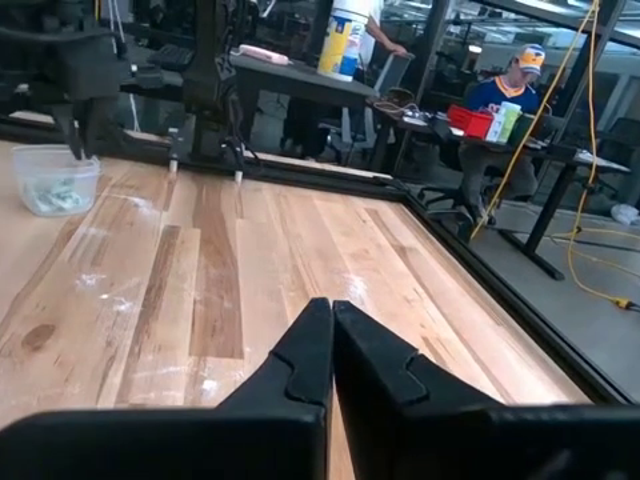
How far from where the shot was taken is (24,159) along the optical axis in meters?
0.46

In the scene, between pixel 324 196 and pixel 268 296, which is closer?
pixel 268 296

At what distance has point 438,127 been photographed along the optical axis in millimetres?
2367

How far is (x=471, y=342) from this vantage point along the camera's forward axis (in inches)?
17.60

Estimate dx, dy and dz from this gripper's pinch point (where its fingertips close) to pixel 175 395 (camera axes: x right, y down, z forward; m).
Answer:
(-0.105, 0.089, 0.184)

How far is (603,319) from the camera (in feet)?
8.13

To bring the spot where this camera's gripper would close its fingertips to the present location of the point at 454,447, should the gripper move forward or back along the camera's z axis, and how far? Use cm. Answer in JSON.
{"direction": "back", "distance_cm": 6.6}

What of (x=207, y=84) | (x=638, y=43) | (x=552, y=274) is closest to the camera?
(x=207, y=84)

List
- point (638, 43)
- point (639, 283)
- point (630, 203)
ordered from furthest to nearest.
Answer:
point (630, 203), point (638, 43), point (639, 283)

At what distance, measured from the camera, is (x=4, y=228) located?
418 mm

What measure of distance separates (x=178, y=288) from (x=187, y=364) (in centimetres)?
10.1

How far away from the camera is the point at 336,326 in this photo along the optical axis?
8.9cm

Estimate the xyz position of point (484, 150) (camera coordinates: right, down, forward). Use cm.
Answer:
(95.6, -52.5, 258.3)

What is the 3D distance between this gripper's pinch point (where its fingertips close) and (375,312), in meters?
0.35

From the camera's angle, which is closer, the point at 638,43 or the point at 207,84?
the point at 207,84

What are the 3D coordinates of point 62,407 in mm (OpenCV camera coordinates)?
(-163, 105, 261)

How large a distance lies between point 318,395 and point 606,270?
3753mm

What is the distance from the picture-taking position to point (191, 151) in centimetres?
72.0

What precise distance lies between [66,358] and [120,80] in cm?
25.5

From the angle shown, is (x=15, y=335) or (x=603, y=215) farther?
(x=603, y=215)

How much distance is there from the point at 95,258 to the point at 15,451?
16.89 inches

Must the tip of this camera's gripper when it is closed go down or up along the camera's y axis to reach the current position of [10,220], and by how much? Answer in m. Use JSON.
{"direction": "up", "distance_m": 0.040}

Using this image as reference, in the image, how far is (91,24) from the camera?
38.2 cm

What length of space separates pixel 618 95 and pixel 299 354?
471.4 centimetres

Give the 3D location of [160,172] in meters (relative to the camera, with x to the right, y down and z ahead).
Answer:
(-0.251, -0.106, 0.667)

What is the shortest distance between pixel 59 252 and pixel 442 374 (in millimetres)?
437

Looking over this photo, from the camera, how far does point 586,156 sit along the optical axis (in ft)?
8.57
